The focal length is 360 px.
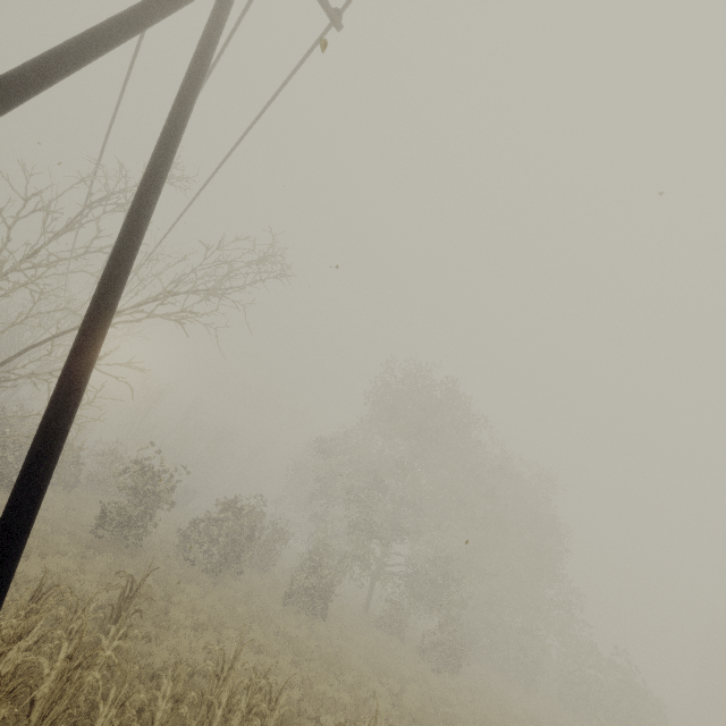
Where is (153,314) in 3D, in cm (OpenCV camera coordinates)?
(-631, -145, 1095)

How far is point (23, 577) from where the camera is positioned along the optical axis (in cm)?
939

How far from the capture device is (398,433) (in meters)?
26.3

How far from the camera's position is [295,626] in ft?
48.9

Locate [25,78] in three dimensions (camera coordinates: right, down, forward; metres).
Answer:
(-3.44, -2.89, 3.70)

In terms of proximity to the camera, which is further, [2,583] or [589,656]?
[589,656]

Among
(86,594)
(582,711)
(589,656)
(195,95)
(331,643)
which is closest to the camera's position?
(195,95)

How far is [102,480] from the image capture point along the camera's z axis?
24.1 meters

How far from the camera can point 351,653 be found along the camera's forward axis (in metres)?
14.4

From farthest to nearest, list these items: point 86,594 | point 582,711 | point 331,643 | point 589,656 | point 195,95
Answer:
point 589,656 → point 582,711 → point 331,643 → point 86,594 → point 195,95

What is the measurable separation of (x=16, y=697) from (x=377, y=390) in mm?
24730

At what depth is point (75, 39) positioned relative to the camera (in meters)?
4.01

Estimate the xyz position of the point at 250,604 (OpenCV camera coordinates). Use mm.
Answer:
(-4620, 9868, 14859)

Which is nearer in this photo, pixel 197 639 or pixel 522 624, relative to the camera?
pixel 197 639

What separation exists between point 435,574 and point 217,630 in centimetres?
1301

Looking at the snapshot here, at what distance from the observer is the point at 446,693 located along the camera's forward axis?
48.3 feet

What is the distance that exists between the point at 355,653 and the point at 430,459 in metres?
15.7

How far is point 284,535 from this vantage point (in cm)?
2316

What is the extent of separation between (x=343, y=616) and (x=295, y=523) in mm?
22581
